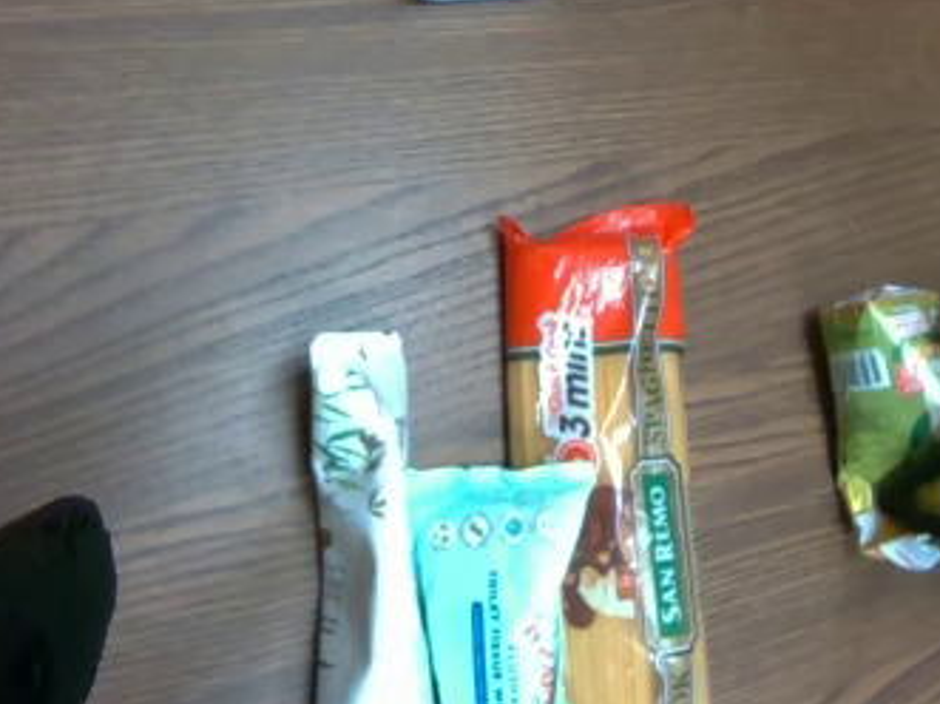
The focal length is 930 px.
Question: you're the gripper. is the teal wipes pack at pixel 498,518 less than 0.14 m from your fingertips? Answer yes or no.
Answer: No

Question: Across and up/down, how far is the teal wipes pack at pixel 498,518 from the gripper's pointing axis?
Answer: 0.033 m left, 0.202 m down

